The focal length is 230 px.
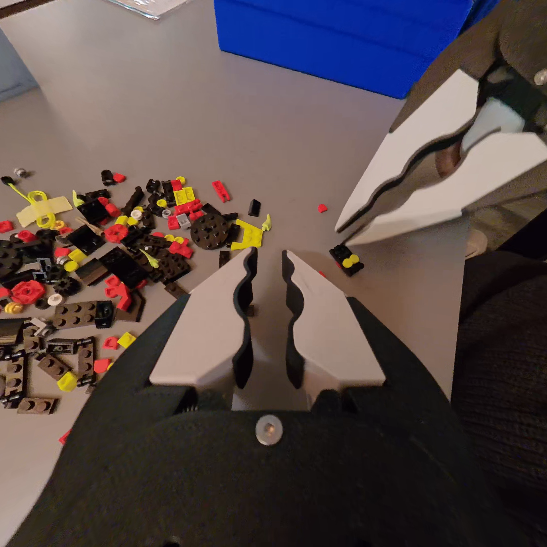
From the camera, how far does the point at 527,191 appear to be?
0.112 metres

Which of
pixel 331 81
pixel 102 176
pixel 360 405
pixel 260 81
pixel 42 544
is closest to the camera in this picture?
pixel 42 544

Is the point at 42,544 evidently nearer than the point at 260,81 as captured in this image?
Yes

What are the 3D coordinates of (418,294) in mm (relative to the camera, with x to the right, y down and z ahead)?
(128, 19, 203)

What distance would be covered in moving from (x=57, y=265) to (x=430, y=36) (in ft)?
1.424

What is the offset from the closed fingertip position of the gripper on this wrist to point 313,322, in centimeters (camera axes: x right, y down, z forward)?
(1.4, 3.2, -7.0)

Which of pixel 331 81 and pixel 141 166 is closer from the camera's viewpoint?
pixel 141 166

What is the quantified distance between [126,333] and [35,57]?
33.3 cm

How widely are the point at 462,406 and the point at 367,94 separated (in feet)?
1.247

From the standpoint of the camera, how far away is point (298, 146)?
0.845 feet

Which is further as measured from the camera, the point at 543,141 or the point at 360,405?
the point at 543,141

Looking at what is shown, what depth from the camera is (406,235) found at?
22.8 centimetres

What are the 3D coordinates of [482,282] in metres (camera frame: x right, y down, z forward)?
(0.200, 0.008, 0.220)

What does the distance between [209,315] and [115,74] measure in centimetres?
33.5

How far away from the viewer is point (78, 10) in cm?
29.7

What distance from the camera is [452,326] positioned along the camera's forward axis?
0.638 ft

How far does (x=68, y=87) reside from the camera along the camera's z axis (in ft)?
0.785

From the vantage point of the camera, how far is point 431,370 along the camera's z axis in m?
0.177

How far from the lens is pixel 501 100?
0.125m

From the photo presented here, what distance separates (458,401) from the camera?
16.2 cm

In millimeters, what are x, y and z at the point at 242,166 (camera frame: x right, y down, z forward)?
(-32, -108, 233)

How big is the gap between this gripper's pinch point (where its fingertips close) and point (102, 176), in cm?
16.6

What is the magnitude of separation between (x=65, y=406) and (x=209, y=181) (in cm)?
19.5

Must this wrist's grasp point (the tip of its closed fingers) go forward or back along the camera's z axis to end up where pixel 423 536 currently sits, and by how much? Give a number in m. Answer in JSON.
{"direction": "back", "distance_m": 0.115}

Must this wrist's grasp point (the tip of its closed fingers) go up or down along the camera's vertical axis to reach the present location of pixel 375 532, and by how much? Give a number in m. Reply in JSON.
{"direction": "down", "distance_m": 0.057}

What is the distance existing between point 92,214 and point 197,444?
0.658 feet

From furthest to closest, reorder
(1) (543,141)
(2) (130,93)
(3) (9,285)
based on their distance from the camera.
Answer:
1. (2) (130,93)
2. (3) (9,285)
3. (1) (543,141)
